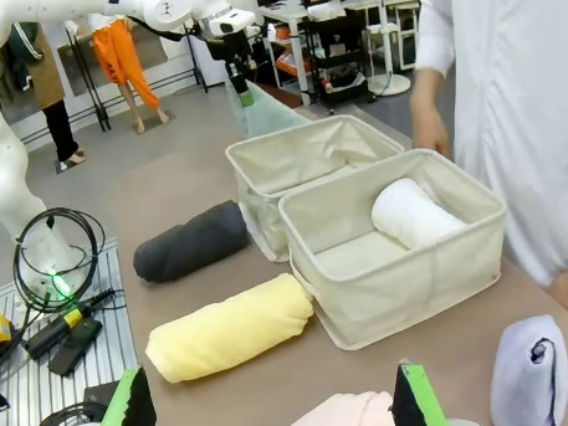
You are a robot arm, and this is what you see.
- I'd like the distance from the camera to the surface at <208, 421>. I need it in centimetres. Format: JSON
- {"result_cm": 54.3}
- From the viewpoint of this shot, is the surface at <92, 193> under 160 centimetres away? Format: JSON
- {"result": false}
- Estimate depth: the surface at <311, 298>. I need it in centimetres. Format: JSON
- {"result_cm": 63.4}
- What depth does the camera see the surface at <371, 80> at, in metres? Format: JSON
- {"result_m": 3.467}
